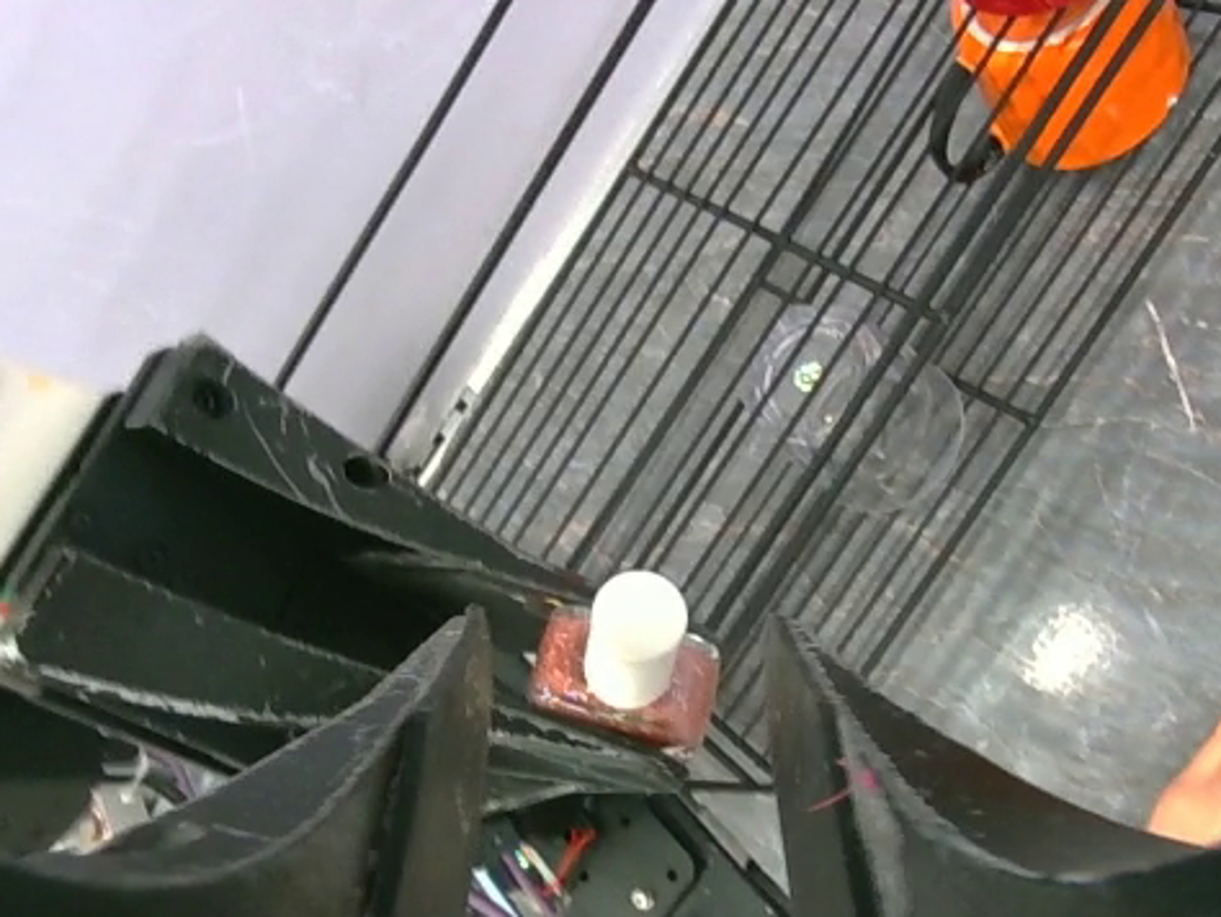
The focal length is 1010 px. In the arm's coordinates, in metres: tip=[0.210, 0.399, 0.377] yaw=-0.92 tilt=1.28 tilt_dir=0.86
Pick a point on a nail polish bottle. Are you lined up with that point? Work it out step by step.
Nail polish bottle: pixel (622, 665)
Spot straight below the gripper: (1105, 784)
Offset right in the picture ≈ -0.020 m
Offset up in the picture ≈ 0.002 m
Picture right, in the arm's axes = (cos(yaw), sin(yaw)) = (cos(-0.92), sin(-0.92)) = (0.606, -0.796)
Picture up, in the arm's axes = (-sin(yaw), cos(yaw)) = (0.796, 0.606)
Move = offset right × picture right + offset up × picture up = -0.020 × (0.606, -0.796) + 0.002 × (0.796, 0.606) = (-0.011, 0.017) m
Goal = tip + move = (0.210, 0.399) + (-0.011, 0.017) = (0.199, 0.416) m
Distance to move = √((-0.011)² + 0.017²) = 0.02025 m
Lined up (within 0.02 m)? 0.02025 ≥ 0.02, so no
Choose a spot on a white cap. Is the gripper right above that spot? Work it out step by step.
White cap: pixel (637, 614)
Spot straight below the gripper: (1105, 784)
Offset right in the picture ≈ -0.014 m
Offset up in the picture ≈ 0.010 m
Picture right, in the arm's axes = (cos(yaw), sin(yaw)) = (cos(-0.92), sin(-0.92)) = (0.606, -0.796)
Picture up, in the arm's axes = (-sin(yaw), cos(yaw)) = (0.796, 0.606)
Move = offset right × picture right + offset up × picture up = -0.014 × (0.606, -0.796) + 0.010 × (0.796, 0.606) = (-0.001, 0.017) m
Goal = tip + move = (0.210, 0.399) + (-0.001, 0.017) = (0.209, 0.416) m
Distance to move = √((-0.001)² + 0.017²) = 0.017 m
Lined up (within 0.02 m)? 0.017 < 0.02, so yes
